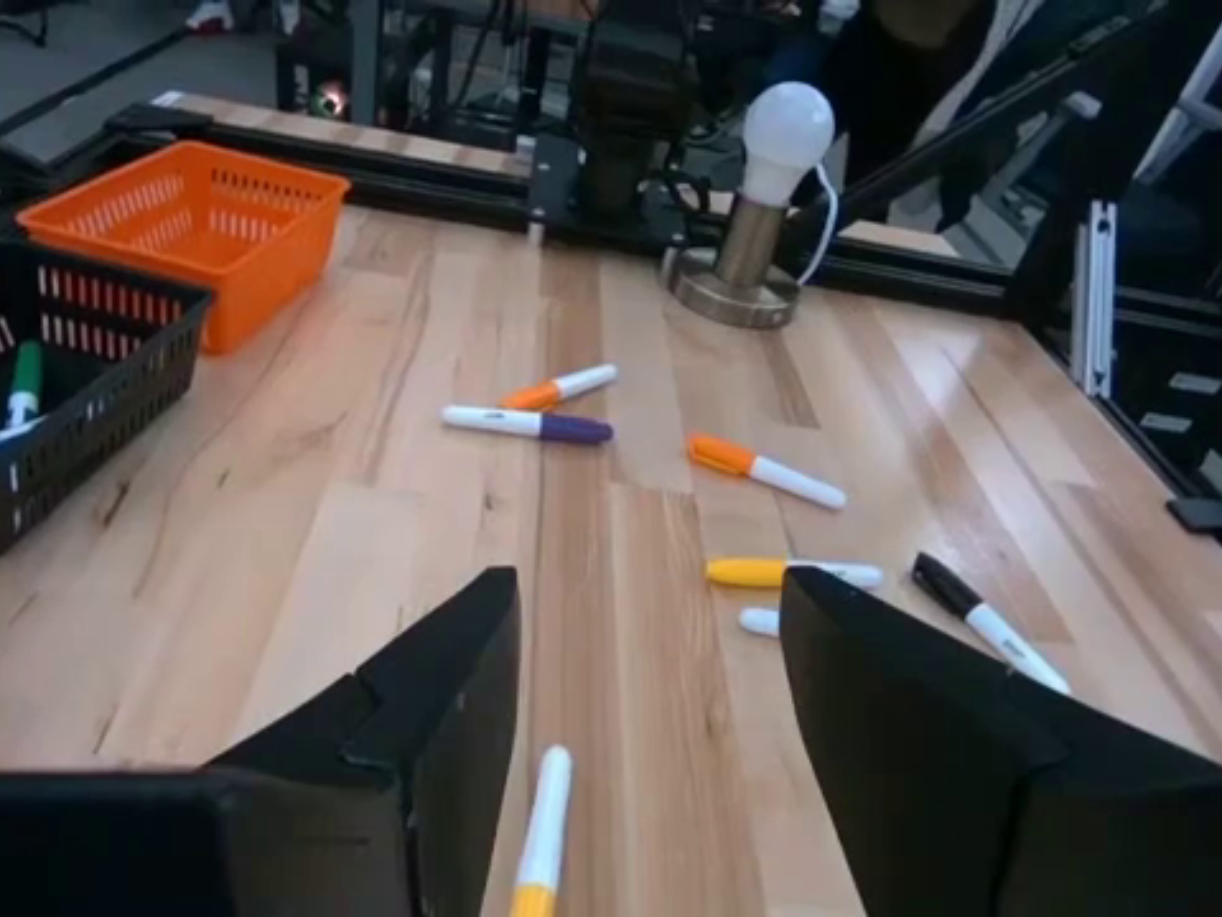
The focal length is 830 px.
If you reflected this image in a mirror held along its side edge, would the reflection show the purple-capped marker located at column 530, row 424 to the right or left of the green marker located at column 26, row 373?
Left.
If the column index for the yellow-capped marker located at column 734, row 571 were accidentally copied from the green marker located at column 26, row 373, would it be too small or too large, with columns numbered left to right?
Too small.
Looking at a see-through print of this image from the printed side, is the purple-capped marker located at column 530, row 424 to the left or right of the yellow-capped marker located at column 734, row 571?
Left.
